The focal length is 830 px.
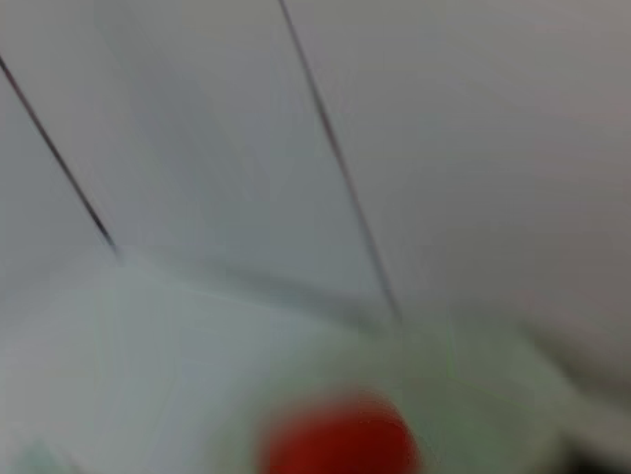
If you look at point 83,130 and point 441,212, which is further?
point 83,130

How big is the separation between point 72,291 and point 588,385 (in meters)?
0.556

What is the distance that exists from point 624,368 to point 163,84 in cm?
40.0

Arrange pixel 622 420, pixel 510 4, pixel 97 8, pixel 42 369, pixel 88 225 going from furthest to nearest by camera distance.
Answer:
pixel 88 225
pixel 42 369
pixel 97 8
pixel 622 420
pixel 510 4

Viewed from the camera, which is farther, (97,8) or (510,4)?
(97,8)

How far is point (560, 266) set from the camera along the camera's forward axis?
48.4 centimetres

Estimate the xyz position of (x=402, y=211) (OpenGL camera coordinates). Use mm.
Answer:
(59, 17, -559)

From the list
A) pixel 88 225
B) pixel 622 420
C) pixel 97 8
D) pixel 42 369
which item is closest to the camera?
pixel 622 420

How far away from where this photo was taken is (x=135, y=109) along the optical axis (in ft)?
2.346

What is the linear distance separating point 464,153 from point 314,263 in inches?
8.90

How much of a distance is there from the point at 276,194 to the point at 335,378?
0.553 ft

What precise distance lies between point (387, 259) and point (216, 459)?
0.191m

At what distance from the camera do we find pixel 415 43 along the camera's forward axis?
460mm

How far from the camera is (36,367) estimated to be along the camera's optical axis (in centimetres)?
77.6

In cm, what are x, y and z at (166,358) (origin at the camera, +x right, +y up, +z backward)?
(-12.7, -10.4, -71.8)

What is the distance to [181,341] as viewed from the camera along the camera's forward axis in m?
0.733

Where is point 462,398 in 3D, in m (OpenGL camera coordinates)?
(0.096, -0.106, -0.538)

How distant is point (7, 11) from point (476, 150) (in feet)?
1.548

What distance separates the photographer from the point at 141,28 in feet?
2.090

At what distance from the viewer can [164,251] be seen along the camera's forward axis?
851mm

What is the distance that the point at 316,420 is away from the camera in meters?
0.485

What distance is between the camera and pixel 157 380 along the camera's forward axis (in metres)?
0.694
